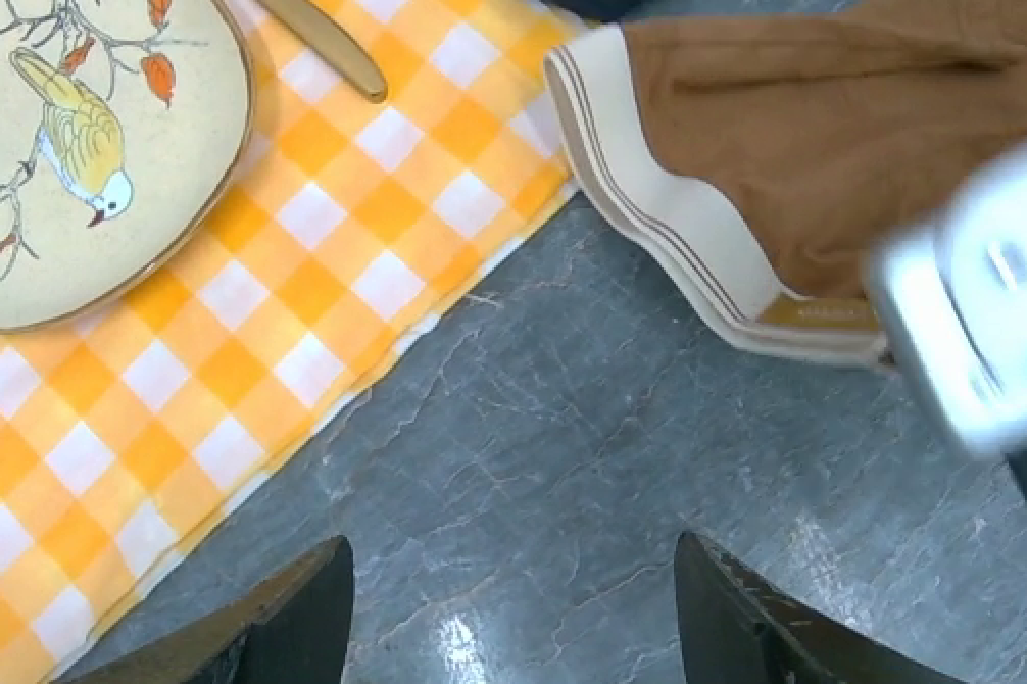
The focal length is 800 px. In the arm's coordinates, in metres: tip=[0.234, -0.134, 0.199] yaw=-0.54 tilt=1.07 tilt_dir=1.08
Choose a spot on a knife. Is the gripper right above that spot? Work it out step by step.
Knife: at (309, 23)
Spot straight below the gripper: (559, 587)
Error right in the picture ≈ -0.114 m
Error up in the picture ≈ 0.260 m
Picture right, in the arm's axes = (cos(yaw), sin(yaw)) = (cos(-0.54), sin(-0.54)) = (0.858, -0.514)
Picture up, in the arm's axes = (-sin(yaw), cos(yaw)) = (0.514, 0.858)
Move = error right · picture right + error up · picture up = -0.114 · (0.858, -0.514) + 0.260 · (0.514, 0.858) = (0.036, 0.282) m
Target = tip + move = (0.234, -0.134) + (0.036, 0.282) = (0.270, 0.148) m
Distance to move = √(0.036² + 0.282²) = 0.284 m
Lined up (within 0.02 m)? 0.284 ≥ 0.02, so no
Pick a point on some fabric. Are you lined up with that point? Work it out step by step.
Fabric: at (752, 148)
Spot straight below the gripper: (559, 587)
Error right in the picture ≈ 0.087 m
Error up in the picture ≈ 0.189 m
Picture right, in the arm's axes = (cos(yaw), sin(yaw)) = (cos(-0.54), sin(-0.54)) = (0.858, -0.514)
Picture up, in the arm's axes = (-sin(yaw), cos(yaw)) = (0.514, 0.858)
Move = error right · picture right + error up · picture up = 0.087 · (0.858, -0.514) + 0.189 · (0.514, 0.858) = (0.172, 0.117) m
Target = tip + move = (0.234, -0.134) + (0.172, 0.117) = (0.406, -0.017) m
Distance to move = √(0.172² + 0.117²) = 0.208 m
Lined up (within 0.02 m)? 0.208 ≥ 0.02, so no
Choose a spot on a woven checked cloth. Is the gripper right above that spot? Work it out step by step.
Woven checked cloth: at (127, 423)
Spot straight below the gripper: (559, 587)
Error right in the picture ≈ -0.191 m
Error up in the picture ≈ 0.071 m
Picture right, in the arm's axes = (cos(yaw), sin(yaw)) = (cos(-0.54), sin(-0.54)) = (0.858, -0.514)
Picture up, in the arm's axes = (-sin(yaw), cos(yaw)) = (0.514, 0.858)
Move = error right · picture right + error up · picture up = -0.191 · (0.858, -0.514) + 0.071 · (0.514, 0.858) = (-0.127, 0.159) m
Target = tip + move = (0.234, -0.134) + (-0.127, 0.159) = (0.107, 0.025) m
Distance to move = √((-0.127)² + 0.159²) = 0.203 m
Lined up (within 0.02 m)? 0.203 ≥ 0.02, so no
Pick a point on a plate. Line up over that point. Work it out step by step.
Plate: at (54, 125)
Spot straight below the gripper: (559, 587)
Error right in the picture ≈ -0.234 m
Error up in the picture ≈ 0.213 m
Picture right, in the arm's axes = (cos(yaw), sin(yaw)) = (cos(-0.54), sin(-0.54)) = (0.858, -0.514)
Picture up, in the arm's axes = (-sin(yaw), cos(yaw)) = (0.514, 0.858)
Move = error right · picture right + error up · picture up = -0.234 · (0.858, -0.514) + 0.213 · (0.514, 0.858) = (-0.091, 0.303) m
Target = tip + move = (0.234, -0.134) + (-0.091, 0.303) = (0.143, 0.169) m
Distance to move = √((-0.091)² + 0.303²) = 0.316 m
Lined up before the move (within 0.02 m)? 0.316 ≥ 0.02, so no
